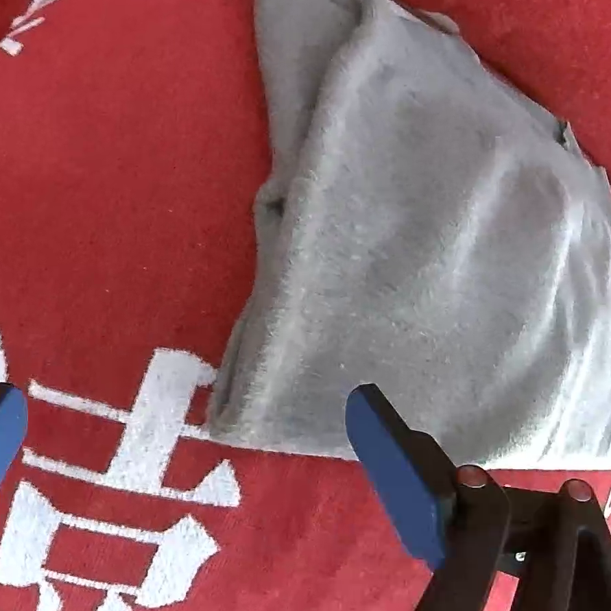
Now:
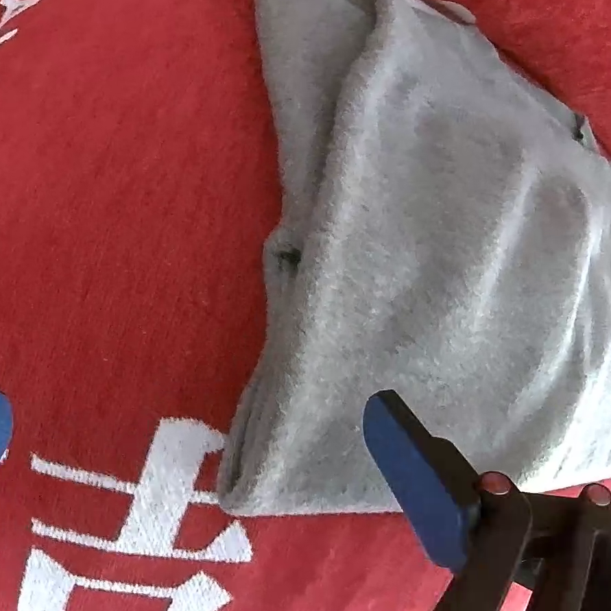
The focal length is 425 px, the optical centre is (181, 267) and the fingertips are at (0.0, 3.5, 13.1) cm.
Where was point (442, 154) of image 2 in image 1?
[420, 133]
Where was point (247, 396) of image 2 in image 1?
[238, 328]
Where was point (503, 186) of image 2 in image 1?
[477, 164]
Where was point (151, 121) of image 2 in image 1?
[160, 98]
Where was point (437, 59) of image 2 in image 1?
[419, 57]
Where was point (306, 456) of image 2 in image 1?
[293, 387]
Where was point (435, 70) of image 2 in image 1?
[417, 66]
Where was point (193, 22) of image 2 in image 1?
[199, 19]
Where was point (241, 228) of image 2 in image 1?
[236, 184]
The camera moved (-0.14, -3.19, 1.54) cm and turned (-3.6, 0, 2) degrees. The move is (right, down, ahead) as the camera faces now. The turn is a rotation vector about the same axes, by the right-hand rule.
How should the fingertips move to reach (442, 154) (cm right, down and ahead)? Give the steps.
Match in image 1: (420, 133)
Lens distortion: too large to triangulate
Depth by eye ≈ 17.8 cm
Right of the camera ≈ 13.1 cm
Down from the camera ≈ -5.7 cm
Offset = (right, down, depth) - fingertips = (13.1, -5.7, 17.8) - (0.0, 3.5, 13.1) = (13.1, -9.2, 4.7) cm
Between the fingers? no
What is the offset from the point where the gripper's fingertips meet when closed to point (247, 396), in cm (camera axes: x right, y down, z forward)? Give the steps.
Match in image 1: (238, 328)
Lens distortion: small
Without the rotation = (238, 328) rotated by (3.6, 0, -2) degrees = (239, 299)
Parallax in y = 299 - 396 = -97 px
Pixels from centre = 299 - 267 = 32 px
Depth = (focal length × move down - pixels from centre × move ahead) / parallax = (425 × (-3.19) - 32 × 1.54) / (-97) = (-1355.75 - 49.28) / (-97) = -1405.03 / (-97) = 14.5 cm
Right of the camera ≈ 2.4 cm
Down from the camera ≈ 4.6 cm
Offset = (right, down, depth) - fingertips = (2.4, 4.6, 14.5) - (0.0, 3.5, 13.1) = (2.4, 1.1, 1.4) cm
Between the fingers? maybe
